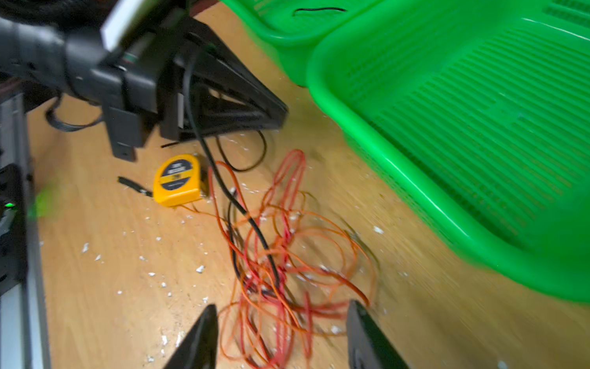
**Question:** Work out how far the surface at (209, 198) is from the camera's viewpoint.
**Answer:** about 30.8 centimeters

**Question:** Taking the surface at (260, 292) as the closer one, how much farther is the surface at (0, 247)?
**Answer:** about 5.2 centimeters

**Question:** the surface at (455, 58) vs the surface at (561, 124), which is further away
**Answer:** the surface at (455, 58)

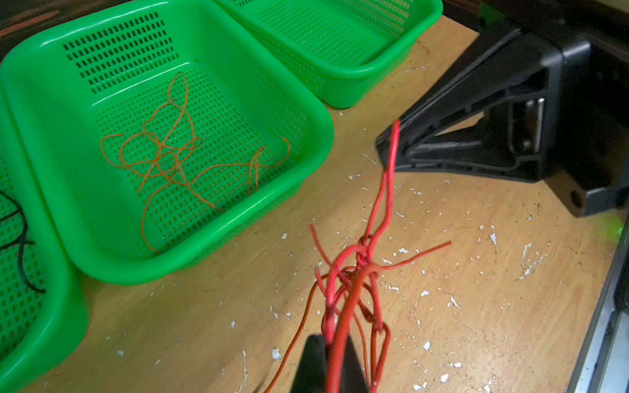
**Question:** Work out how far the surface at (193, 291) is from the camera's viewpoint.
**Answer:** about 33.3 centimeters

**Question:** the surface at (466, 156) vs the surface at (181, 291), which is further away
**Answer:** the surface at (181, 291)

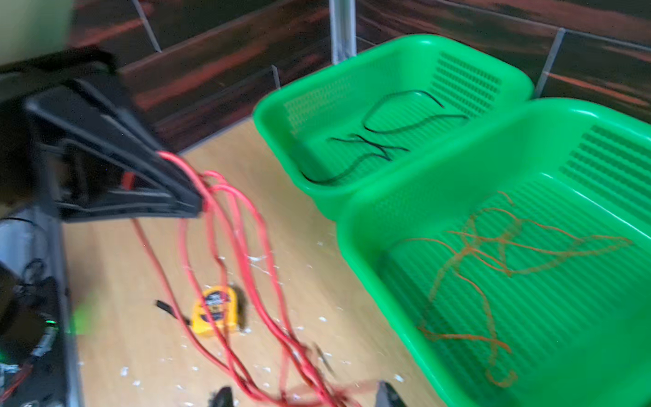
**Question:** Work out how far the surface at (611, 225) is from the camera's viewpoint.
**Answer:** about 41.1 centimeters

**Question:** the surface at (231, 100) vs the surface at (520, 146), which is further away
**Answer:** the surface at (231, 100)

